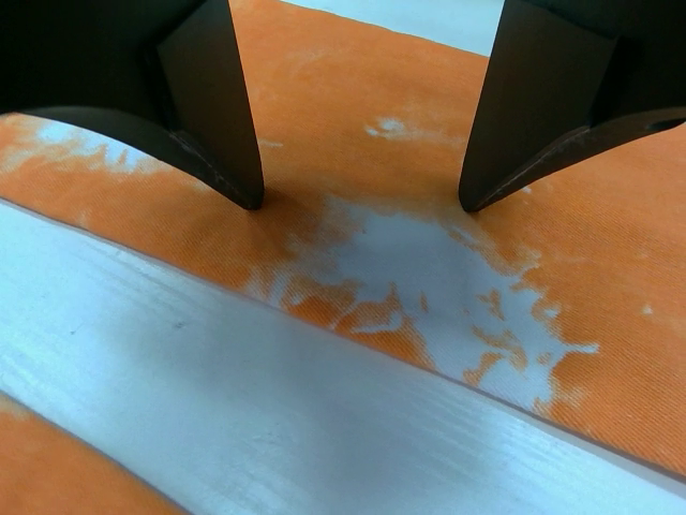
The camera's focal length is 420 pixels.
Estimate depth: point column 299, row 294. 12.9 centimeters
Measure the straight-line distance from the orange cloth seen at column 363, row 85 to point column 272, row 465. 15.6 centimeters
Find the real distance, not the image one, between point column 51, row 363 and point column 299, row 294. 7.1 centimeters
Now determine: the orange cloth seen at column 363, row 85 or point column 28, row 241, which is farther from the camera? the orange cloth seen at column 363, row 85
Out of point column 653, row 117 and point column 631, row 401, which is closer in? point column 653, row 117
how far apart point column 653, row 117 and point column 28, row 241 17.3 centimeters
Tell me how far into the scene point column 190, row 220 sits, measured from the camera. 14.3 centimeters
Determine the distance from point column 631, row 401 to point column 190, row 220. 14.3 centimeters
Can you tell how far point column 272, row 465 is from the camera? 10.1 centimeters
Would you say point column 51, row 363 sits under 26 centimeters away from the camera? yes
